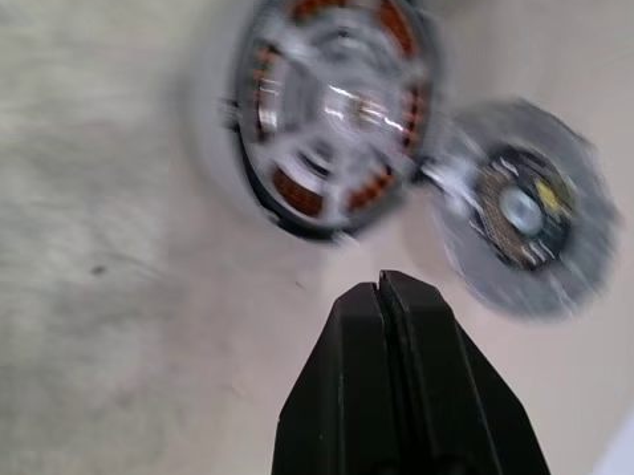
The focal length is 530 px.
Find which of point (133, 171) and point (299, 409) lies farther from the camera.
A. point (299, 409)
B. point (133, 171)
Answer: B
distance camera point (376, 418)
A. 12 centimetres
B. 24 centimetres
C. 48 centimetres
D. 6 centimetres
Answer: D
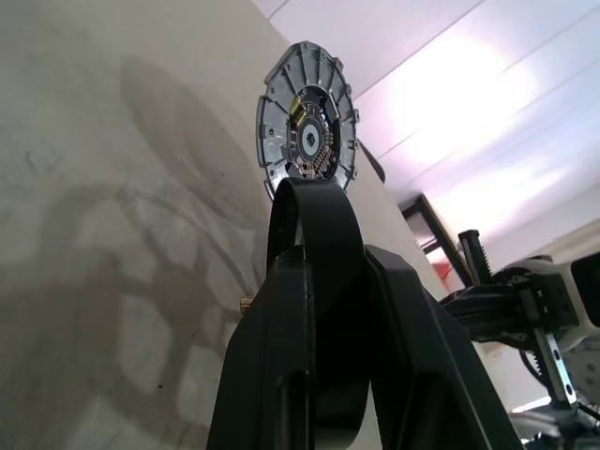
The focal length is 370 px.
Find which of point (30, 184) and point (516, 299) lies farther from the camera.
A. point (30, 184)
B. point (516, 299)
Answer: B
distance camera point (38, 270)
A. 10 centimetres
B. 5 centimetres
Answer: A
